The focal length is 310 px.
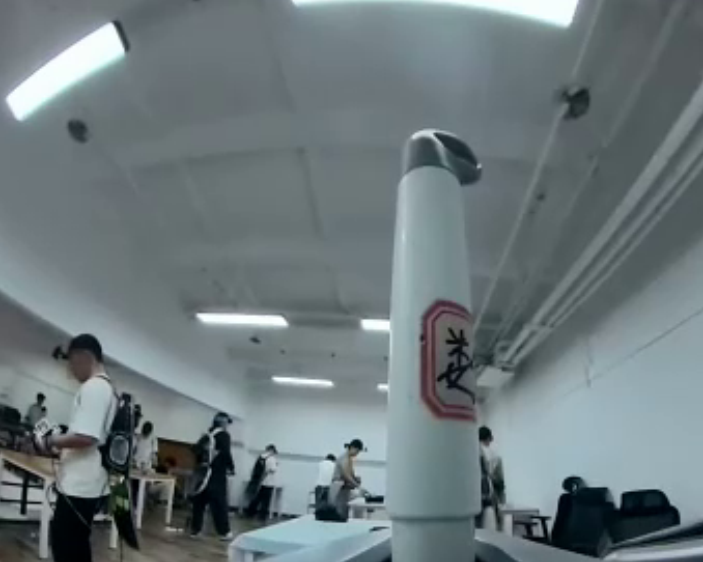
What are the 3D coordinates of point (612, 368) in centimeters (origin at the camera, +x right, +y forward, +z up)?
(231.2, 210.7, -65.4)

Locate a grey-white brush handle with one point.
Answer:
(434, 536)

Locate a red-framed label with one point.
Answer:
[448, 361]

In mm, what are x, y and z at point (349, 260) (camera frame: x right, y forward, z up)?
(-27, 4036, 258)

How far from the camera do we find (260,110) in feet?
8.952

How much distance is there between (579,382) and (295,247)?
3651mm

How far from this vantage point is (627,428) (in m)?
1.707

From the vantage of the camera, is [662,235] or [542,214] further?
[542,214]

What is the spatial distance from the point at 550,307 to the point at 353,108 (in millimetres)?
2471

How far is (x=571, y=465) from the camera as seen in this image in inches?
92.64

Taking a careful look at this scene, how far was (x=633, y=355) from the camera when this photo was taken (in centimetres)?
186.0

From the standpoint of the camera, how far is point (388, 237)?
363.6 centimetres

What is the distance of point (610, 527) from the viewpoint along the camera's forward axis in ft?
3.462

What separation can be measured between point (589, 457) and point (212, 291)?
216.99 inches

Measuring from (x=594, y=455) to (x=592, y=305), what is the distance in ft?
5.092

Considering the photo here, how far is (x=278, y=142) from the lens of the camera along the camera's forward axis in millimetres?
2952

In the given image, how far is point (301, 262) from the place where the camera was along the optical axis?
421.2 centimetres

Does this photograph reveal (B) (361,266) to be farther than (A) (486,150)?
Yes

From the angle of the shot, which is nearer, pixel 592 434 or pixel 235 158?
pixel 592 434
